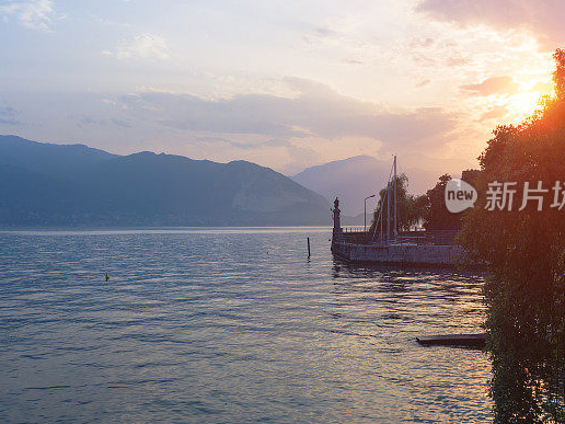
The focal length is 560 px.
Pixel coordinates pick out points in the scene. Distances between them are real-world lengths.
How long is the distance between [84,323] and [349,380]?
870 inches

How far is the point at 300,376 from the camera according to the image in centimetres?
2568

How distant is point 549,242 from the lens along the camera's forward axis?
39.0ft

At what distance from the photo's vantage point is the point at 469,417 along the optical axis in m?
20.4

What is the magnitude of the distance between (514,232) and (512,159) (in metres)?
1.53

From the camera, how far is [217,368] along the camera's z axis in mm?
26795

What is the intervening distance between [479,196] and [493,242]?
102cm

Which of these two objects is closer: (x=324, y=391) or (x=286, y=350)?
(x=324, y=391)

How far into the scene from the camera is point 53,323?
1536 inches

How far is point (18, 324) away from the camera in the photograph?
3837 centimetres

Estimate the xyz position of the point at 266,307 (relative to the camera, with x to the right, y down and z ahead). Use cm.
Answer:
(-140, 803, 4748)

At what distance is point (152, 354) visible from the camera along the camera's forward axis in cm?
2973

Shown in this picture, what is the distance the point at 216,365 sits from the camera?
27.4 meters

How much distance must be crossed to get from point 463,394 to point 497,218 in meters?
13.6

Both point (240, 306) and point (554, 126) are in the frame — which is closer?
point (554, 126)

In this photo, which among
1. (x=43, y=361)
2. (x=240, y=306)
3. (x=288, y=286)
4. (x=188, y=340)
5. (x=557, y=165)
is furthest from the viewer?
(x=288, y=286)

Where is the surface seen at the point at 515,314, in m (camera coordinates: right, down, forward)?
(4.90, 2.17, 12.23)

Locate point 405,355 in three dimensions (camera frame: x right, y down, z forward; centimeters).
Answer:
(635, 744, 2976)

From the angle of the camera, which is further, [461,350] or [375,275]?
[375,275]

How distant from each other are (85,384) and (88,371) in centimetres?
204

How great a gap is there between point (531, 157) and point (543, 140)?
39cm

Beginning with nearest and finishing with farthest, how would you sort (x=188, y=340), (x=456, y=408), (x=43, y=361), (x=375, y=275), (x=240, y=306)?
1. (x=456, y=408)
2. (x=43, y=361)
3. (x=188, y=340)
4. (x=240, y=306)
5. (x=375, y=275)

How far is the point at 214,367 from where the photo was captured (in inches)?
1063
